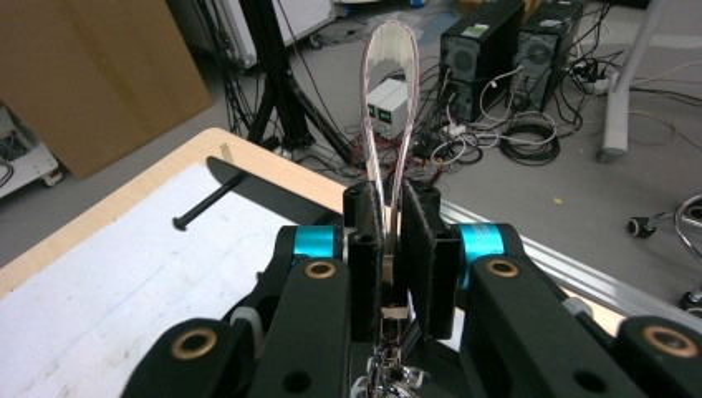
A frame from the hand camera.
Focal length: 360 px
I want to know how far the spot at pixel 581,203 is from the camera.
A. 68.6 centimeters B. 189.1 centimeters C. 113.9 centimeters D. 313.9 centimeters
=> C
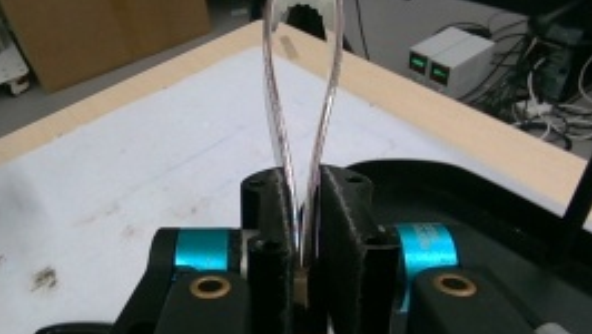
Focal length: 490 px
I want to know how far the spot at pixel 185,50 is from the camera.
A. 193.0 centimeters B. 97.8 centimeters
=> A
